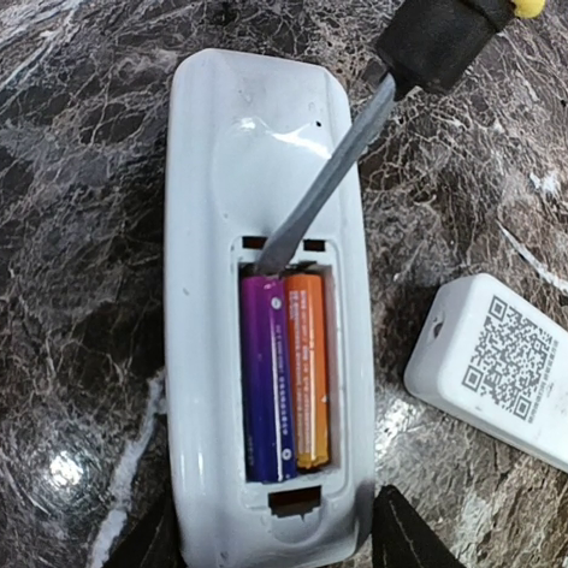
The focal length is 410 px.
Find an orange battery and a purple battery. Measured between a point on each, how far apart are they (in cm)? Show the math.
Orange battery: pixel (302, 288), depth ~ 8.8 cm
Purple battery: pixel (271, 456), depth ~ 8.0 cm
Difference across the image ~ 3.5 cm
Depth difference = 8.8 - 8.0 = 0.8 cm
Distance = sqrt(difference across the image**2 + depth difference**2) = sqrt(3.5**2 + 0.8**2) = 3.6 cm
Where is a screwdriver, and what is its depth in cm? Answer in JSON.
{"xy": [431, 41], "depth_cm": 4.6}
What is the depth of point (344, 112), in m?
0.100
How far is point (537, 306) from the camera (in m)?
0.122
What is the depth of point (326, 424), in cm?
8.7
